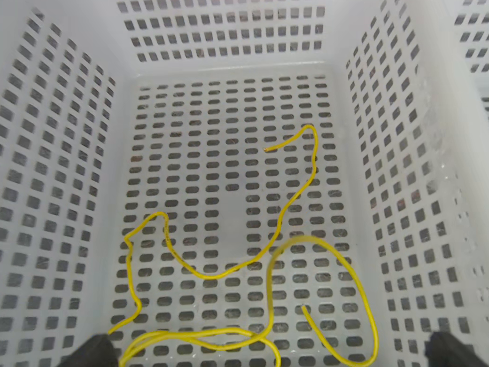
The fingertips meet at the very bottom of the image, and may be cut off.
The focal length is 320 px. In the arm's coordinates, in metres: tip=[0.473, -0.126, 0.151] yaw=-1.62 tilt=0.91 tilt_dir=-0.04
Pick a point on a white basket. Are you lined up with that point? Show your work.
White basket: pixel (166, 47)
Spot straight below the gripper: (263, 346)
Error right in the image ≈ -0.082 m
Error up in the image ≈ 0.215 m
Image right, in the arm's axes = (cos(yaw), sin(yaw)) = (cos(-1.62), sin(-1.62)) = (-0.049, -0.999)
Image up, in the arm's axes = (-sin(yaw), cos(yaw)) = (0.999, -0.049)
Move = error right × image right + error up × image up = -0.082 × (-0.049, -0.999) + 0.215 × (0.999, -0.049) = (0.219, 0.071) m
Target = tip + move = (0.473, -0.126) + (0.219, 0.071) = (0.692, -0.055) m
Distance to move = √(0.219² + 0.071²) = 0.230 m
Lined up (within 0.02 m)? 0.230 ≥ 0.02, so no
